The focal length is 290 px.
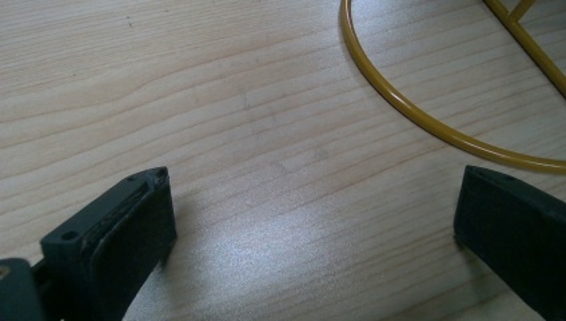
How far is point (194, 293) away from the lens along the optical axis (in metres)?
0.105

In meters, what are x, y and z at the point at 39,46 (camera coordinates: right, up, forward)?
(-0.131, 0.062, 0.155)

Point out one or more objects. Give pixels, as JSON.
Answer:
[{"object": "yellow ring", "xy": [401, 100]}]

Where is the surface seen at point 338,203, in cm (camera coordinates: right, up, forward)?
(2.2, -1.8, 11.8)

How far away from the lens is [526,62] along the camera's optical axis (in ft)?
0.486

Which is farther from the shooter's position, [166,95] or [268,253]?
[166,95]

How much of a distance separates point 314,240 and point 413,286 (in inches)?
1.55

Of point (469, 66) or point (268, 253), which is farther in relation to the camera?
point (469, 66)

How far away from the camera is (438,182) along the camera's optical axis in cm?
12.2

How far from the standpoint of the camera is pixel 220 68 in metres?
0.147

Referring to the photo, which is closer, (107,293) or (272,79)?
(107,293)

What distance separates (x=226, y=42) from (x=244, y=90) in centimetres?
3.4

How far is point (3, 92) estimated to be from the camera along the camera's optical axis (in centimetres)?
14.3

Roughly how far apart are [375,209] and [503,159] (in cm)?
6.1

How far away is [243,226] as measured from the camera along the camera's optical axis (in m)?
0.115

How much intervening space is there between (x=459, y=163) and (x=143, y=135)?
0.464 ft

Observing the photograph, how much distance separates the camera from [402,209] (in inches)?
4.62

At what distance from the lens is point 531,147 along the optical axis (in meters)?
0.128
